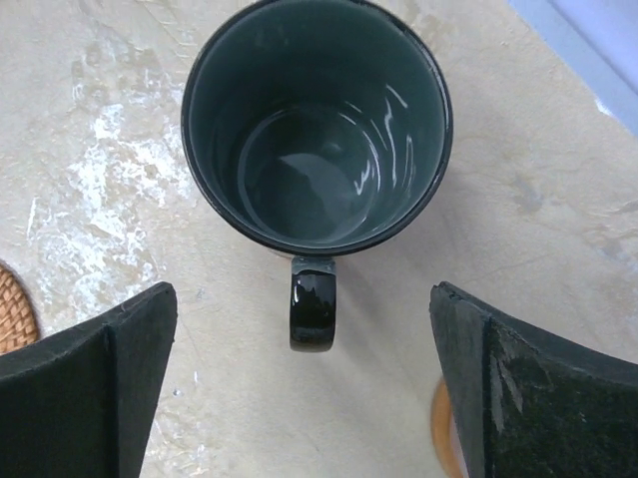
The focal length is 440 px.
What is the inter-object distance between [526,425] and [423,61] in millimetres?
115

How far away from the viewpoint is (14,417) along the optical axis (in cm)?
6.5

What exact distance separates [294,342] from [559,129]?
7.83 inches

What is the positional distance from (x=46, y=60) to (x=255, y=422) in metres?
0.228

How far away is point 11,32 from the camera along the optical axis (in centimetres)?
23.5

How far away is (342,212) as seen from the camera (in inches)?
9.05

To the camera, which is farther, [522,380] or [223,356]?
[223,356]

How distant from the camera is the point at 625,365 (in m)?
0.080

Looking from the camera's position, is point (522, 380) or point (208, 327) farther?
point (208, 327)

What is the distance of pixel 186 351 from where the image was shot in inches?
8.93

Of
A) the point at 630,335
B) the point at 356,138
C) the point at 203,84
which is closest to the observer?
the point at 203,84

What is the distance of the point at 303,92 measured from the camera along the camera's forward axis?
0.201 m

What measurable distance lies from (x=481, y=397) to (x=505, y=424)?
0.042 ft

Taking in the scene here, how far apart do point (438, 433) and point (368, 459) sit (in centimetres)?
3.9

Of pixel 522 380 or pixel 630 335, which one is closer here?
pixel 522 380

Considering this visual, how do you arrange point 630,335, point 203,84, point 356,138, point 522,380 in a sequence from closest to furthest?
1. point 522,380
2. point 203,84
3. point 356,138
4. point 630,335

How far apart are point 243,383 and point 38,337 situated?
0.112m

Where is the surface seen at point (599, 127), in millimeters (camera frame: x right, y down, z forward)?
(158, -63, 248)

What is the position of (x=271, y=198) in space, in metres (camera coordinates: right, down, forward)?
(-0.025, -0.021, 0.229)

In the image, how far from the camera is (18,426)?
0.066m

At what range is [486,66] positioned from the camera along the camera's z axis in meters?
0.247

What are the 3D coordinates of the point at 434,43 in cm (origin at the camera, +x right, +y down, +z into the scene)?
(6.5, -11.0, 24.6)

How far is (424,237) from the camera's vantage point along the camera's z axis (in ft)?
0.780
